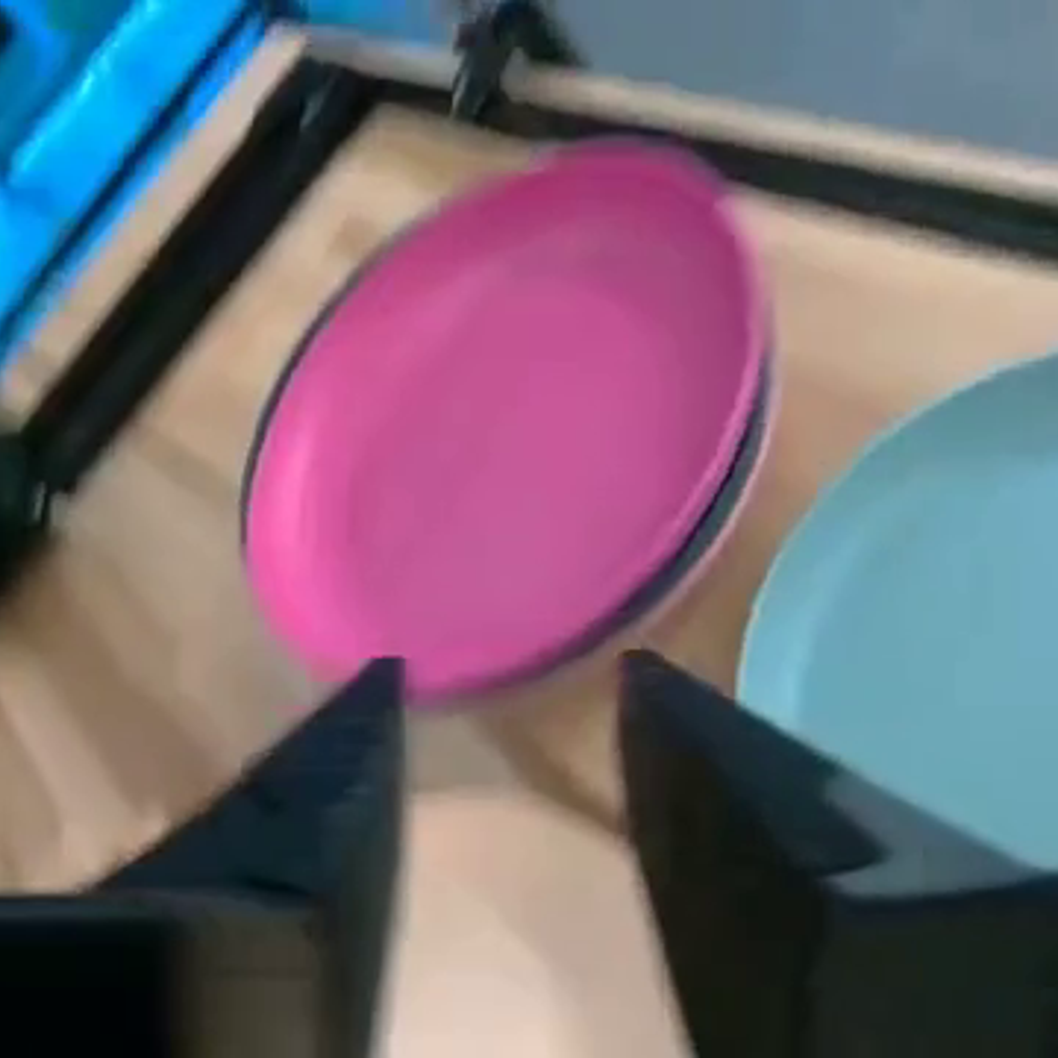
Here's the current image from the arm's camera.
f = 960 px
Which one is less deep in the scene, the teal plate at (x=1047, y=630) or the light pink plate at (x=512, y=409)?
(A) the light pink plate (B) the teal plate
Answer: B
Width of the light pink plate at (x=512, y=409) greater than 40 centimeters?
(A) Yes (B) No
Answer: B
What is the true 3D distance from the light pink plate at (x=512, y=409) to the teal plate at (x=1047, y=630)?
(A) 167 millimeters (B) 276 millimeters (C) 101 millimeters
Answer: A
